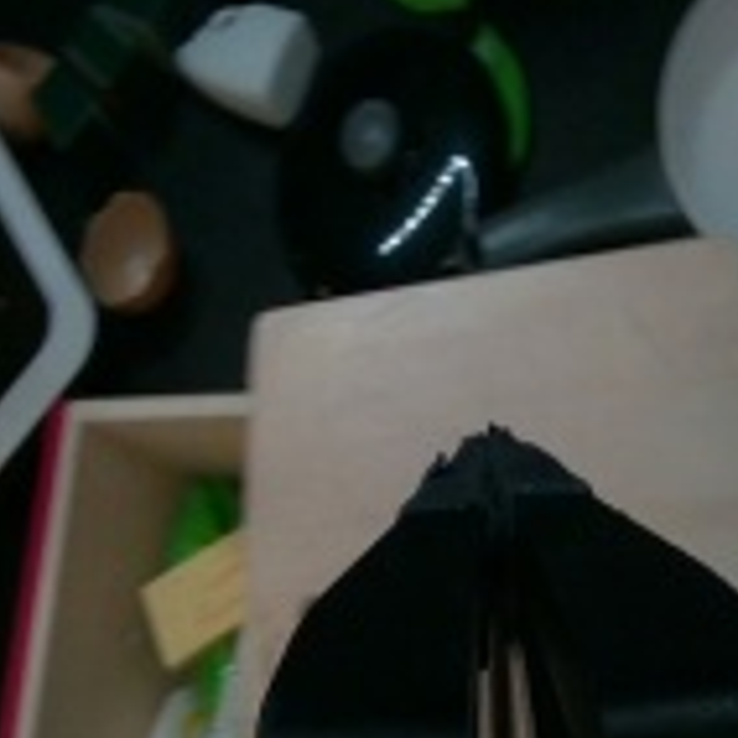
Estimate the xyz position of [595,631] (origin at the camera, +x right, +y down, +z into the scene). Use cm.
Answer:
(2.3, 2.0, 8.2)

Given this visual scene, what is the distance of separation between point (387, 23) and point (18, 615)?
0.925 feet

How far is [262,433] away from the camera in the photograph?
256 mm

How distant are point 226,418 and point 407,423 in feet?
0.256

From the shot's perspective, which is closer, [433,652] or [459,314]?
[433,652]

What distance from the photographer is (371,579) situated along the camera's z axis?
0.096m

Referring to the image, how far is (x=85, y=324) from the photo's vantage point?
376 millimetres

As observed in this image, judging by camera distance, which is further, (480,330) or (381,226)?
(381,226)

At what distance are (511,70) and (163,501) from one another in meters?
0.214

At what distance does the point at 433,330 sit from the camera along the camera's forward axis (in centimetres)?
24.7

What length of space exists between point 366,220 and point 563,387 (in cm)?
15.9

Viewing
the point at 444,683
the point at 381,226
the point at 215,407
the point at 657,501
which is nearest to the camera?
the point at 444,683

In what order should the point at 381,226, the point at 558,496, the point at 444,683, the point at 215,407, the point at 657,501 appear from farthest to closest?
the point at 381,226
the point at 215,407
the point at 657,501
the point at 558,496
the point at 444,683

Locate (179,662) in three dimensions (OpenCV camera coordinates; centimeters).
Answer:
(-6.8, 7.9, 30.1)

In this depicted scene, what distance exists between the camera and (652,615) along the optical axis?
3.22 inches

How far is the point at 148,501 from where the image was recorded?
1.076ft

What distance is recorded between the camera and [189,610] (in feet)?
0.999

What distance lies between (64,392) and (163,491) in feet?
0.240

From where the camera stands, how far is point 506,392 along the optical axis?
9.22 inches

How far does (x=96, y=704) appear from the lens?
303 millimetres

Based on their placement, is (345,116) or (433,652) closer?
(433,652)

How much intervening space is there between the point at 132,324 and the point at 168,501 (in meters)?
0.108

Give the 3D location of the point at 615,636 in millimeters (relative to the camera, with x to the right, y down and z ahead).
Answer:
(25, 20, 80)
